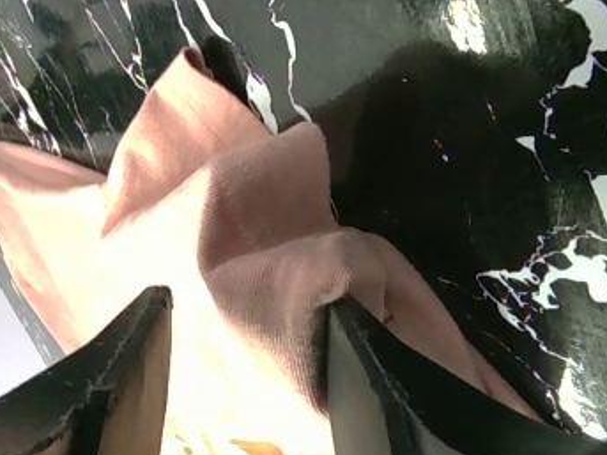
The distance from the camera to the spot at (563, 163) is 13.3 cm.
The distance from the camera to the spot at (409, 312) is 16.6 cm.
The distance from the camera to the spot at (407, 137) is 16.1 cm.
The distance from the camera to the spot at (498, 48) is 13.0 cm.
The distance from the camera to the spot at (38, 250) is 52.3 cm.
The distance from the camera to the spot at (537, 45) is 12.4 cm.
